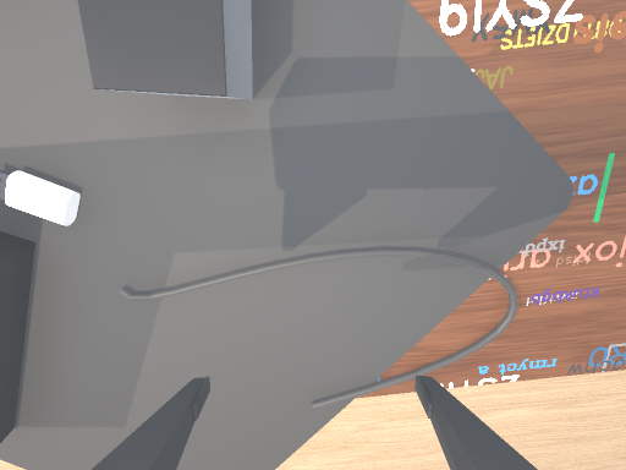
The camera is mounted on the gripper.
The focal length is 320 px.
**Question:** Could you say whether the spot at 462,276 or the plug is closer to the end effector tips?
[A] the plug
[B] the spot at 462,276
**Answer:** B

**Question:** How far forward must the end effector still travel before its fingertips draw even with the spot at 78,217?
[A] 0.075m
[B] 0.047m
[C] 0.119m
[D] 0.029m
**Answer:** A

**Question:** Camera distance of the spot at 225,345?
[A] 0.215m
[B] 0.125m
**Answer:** A

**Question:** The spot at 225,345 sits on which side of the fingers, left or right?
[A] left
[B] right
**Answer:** A

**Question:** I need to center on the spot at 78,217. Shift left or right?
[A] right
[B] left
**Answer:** B

